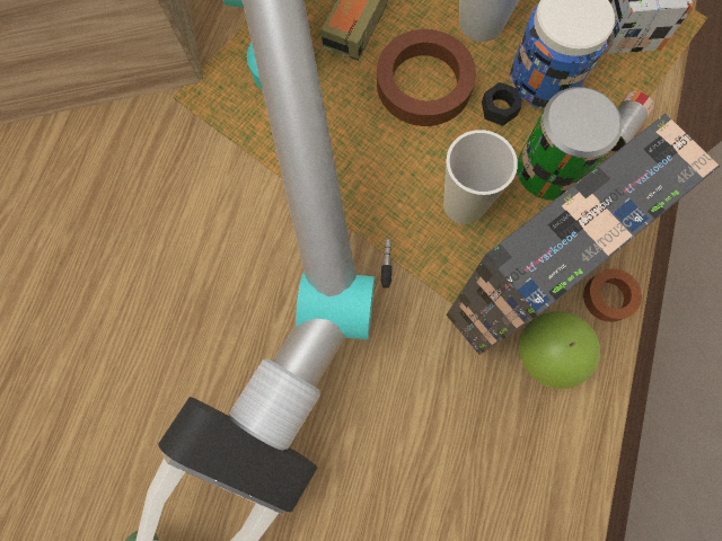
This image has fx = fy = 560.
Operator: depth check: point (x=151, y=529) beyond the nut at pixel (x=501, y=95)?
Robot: No.
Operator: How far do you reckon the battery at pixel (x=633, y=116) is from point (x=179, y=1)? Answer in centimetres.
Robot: It comes to 51.6cm.
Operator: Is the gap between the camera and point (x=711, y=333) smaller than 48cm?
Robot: No.
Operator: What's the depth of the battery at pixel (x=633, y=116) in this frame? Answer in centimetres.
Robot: That's 60.1cm.
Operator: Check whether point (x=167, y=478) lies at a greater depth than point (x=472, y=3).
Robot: No.
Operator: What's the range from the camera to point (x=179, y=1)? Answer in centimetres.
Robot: About 63.1cm from the camera.
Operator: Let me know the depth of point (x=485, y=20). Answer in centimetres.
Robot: Roughly 62.5cm.
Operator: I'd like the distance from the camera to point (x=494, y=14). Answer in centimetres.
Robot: Estimated at 61.2cm.
